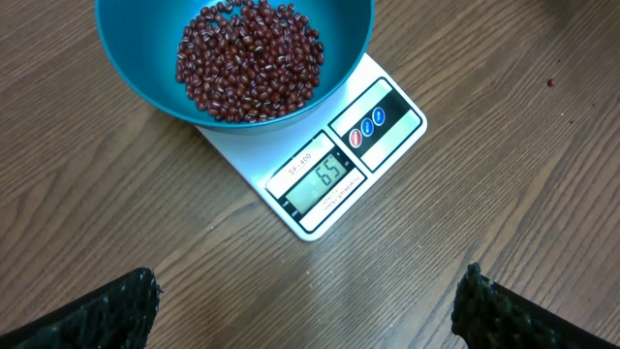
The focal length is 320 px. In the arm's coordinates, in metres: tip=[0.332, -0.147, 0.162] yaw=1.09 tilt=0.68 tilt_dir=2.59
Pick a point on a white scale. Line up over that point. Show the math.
White scale: at (321, 174)
Spot straight below the gripper: (298, 261)
Error right in the image: about 0.017 m
Error up in the image: about 0.069 m
Image right, in the arm's axes = (cos(yaw), sin(yaw)) = (cos(1.09), sin(1.09)) = (0.462, 0.887)
Image up, in the arm's axes = (-sin(yaw), cos(yaw)) = (-0.887, 0.462)
Move = error right * image right + error up * image up = 0.017 * (0.462, 0.887) + 0.069 * (-0.887, 0.462) = (-0.053, 0.047) m
Goal = tip + move = (0.332, -0.147) + (-0.053, 0.047) = (0.279, -0.100) m
Length of the move = sqrt((-0.053)^2 + 0.047^2) = 0.071 m
Lined up to begin with (within 0.02 m)? 0.071 >= 0.02, so no
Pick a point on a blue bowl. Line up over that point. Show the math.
Blue bowl: at (233, 59)
Spot straight below the gripper: (298, 261)
Error right in the image: about -0.052 m
Error up in the image: about 0.150 m
Image right, in the arm's axes = (cos(yaw), sin(yaw)) = (cos(1.09), sin(1.09)) = (0.462, 0.887)
Image up, in the arm's axes = (-sin(yaw), cos(yaw)) = (-0.887, 0.462)
Move = error right * image right + error up * image up = -0.052 * (0.462, 0.887) + 0.150 * (-0.887, 0.462) = (-0.157, 0.023) m
Goal = tip + move = (0.332, -0.147) + (-0.157, 0.023) = (0.175, -0.124) m
Length of the move = sqrt((-0.157)^2 + 0.023^2) = 0.159 m
Lined up to begin with (within 0.02 m)? 0.159 >= 0.02, so no
